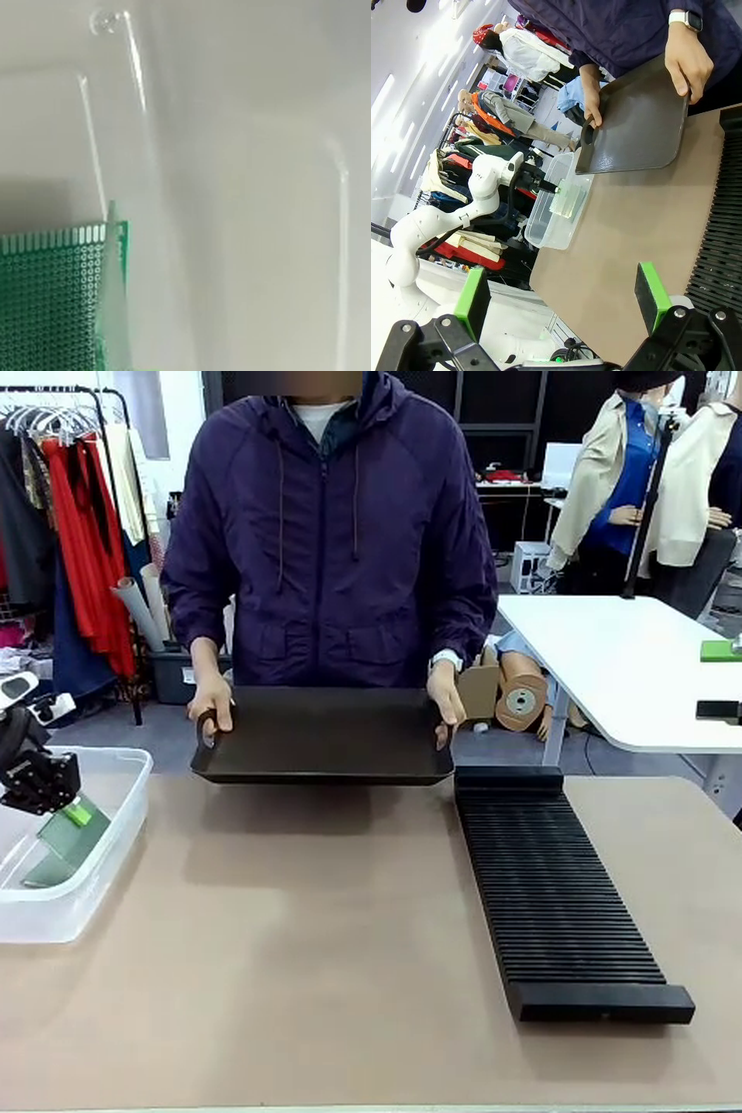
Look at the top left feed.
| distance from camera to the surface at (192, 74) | 20.4 centimeters. |
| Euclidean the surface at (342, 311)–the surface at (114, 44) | 10.5 centimeters. |
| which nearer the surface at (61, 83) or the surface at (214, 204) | The surface at (61, 83). |
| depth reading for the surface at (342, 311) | 17.9 centimeters. |
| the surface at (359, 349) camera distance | 17.7 centimeters. |
